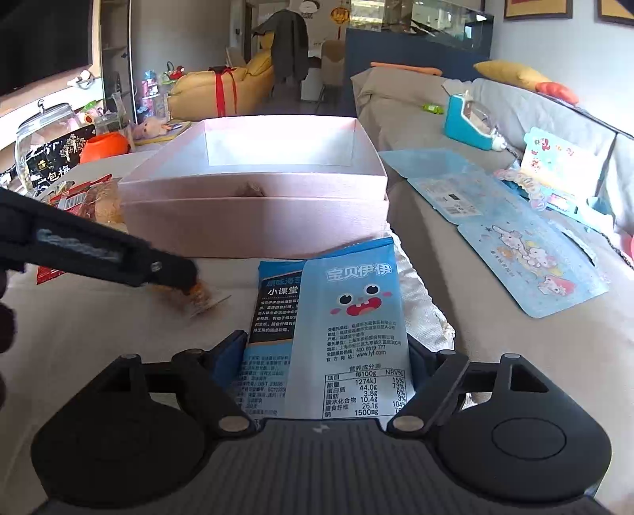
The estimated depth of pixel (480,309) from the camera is 30.5 centimeters.
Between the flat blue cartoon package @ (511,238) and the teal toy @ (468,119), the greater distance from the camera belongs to the teal toy.
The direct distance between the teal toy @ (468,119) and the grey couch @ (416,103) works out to 72.6 centimeters.
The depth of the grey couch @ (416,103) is 137.3 centimeters.
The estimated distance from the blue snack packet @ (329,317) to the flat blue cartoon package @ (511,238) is 41.3 centimeters.
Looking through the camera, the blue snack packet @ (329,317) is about 13.0 centimeters away.
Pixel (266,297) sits 15.0 centimeters from the camera.
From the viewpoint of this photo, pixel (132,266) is 10.6 centimeters away.
